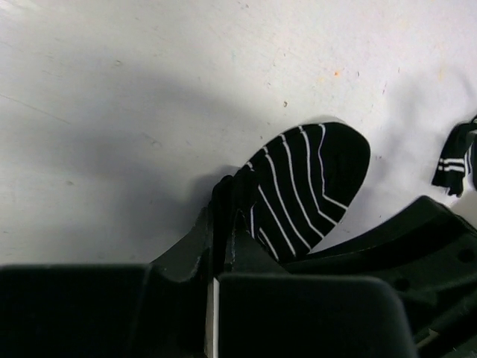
the fabric at <455, 165> sideways distance from gripper (cm; use signs: + is right)	24.6
distance from camera to the fabric at <455, 165> (cm)	32.1
